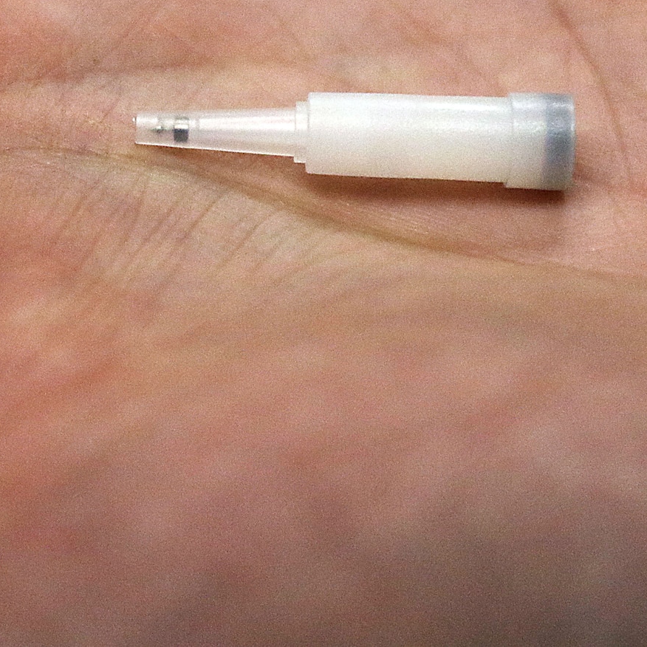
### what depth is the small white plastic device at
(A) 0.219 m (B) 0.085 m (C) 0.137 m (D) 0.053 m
C

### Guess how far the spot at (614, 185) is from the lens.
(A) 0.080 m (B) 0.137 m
B

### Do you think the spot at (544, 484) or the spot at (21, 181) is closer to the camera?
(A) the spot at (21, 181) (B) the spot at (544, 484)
B

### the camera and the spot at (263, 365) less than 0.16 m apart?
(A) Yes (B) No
A

